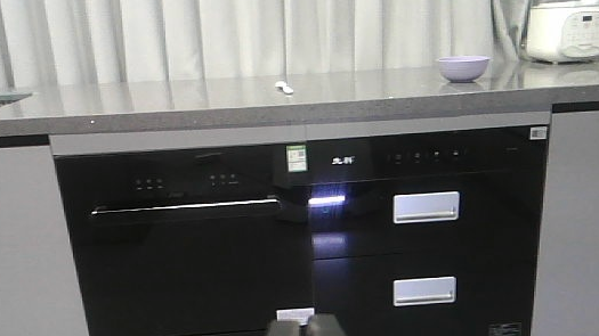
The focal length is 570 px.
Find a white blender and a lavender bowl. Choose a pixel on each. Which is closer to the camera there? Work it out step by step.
White blender: at (568, 8), depth ≈ 168.3 cm
Lavender bowl: at (456, 68), depth ≈ 143.3 cm
Compare the depths: 143.3 < 168.3
Answer: lavender bowl
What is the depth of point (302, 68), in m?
1.894
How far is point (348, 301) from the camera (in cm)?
149.7
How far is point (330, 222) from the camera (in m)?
1.415
